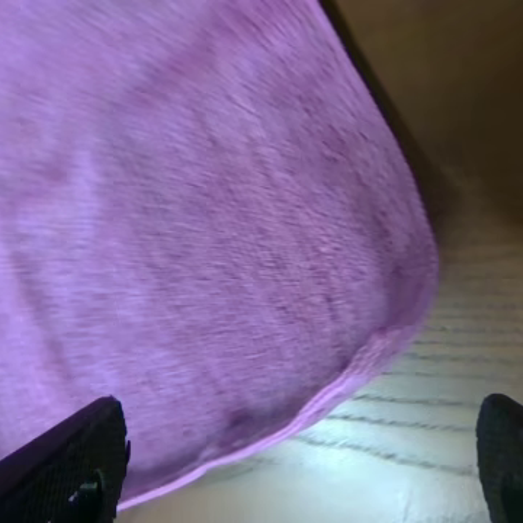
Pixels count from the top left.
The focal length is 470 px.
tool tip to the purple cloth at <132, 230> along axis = 107 mm
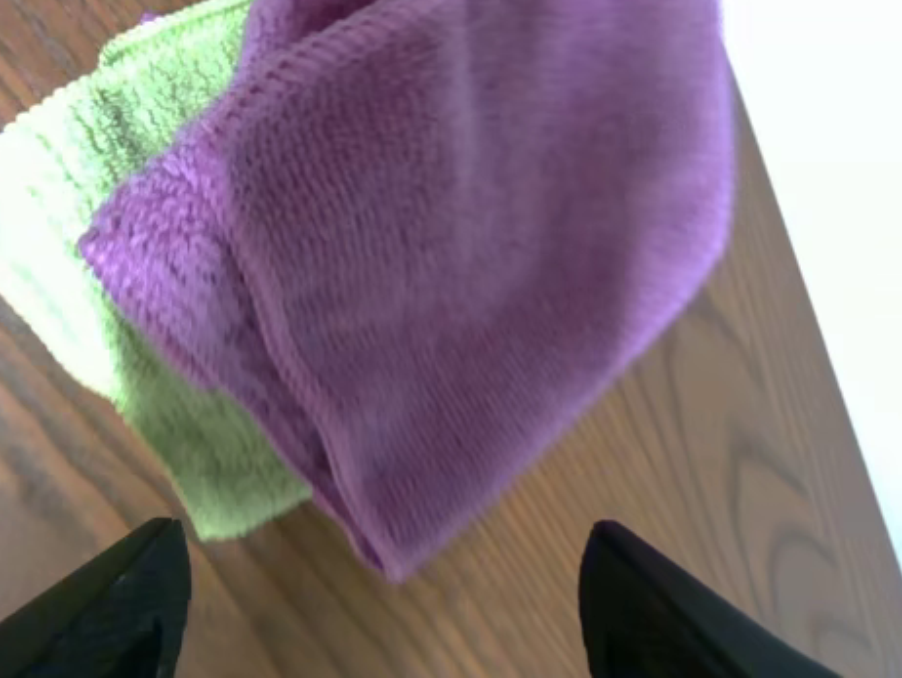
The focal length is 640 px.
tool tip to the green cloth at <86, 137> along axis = 58 mm
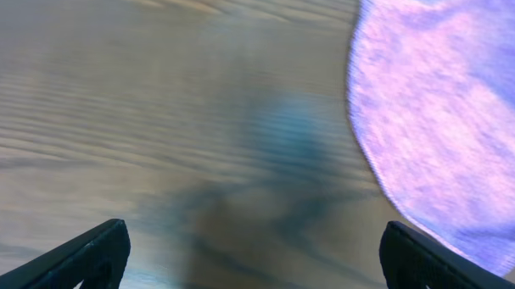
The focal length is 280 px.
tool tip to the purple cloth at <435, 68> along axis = 218 mm
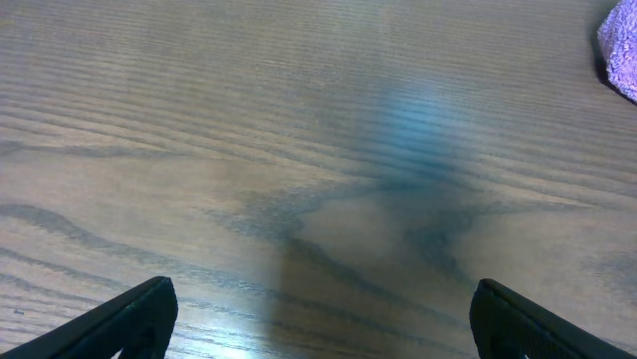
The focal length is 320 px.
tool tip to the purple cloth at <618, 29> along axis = 192 mm
